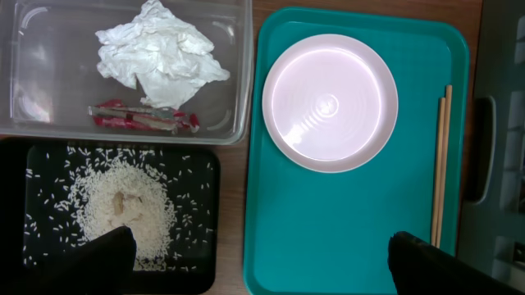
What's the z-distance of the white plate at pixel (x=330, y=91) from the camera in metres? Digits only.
0.377

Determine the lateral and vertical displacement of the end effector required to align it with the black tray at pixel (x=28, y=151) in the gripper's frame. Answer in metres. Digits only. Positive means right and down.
[-0.310, 0.084]

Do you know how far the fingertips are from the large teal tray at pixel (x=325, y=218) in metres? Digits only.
0.308

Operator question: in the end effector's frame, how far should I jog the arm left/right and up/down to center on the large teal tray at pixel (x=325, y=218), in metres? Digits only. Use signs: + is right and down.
[0.089, 0.186]

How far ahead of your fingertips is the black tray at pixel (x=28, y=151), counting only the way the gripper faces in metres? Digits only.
0.239

